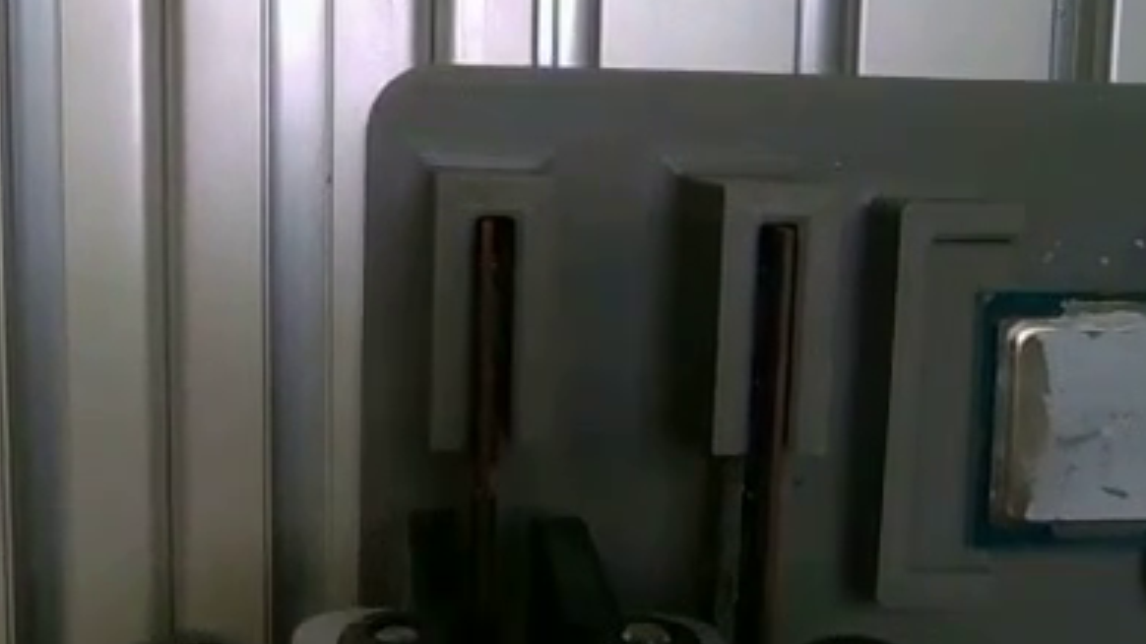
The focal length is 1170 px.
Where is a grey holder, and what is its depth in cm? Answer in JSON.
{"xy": [648, 146], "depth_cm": 16.4}
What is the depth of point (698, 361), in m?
0.160
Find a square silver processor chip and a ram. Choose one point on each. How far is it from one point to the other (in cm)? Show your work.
Square silver processor chip: pixel (1112, 415), depth ≈ 16.0 cm
Ram: pixel (491, 344), depth ≈ 14.6 cm
Gap in the image plane ≈ 8.8 cm
Depth gap = 16.0 − 14.6 = 1.4 cm
Straight-line distance = √(gap in the image plane² + depth gap²) = √(8.8² + 1.4²) = 8.9 cm
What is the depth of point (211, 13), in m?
0.171
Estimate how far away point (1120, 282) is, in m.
0.166
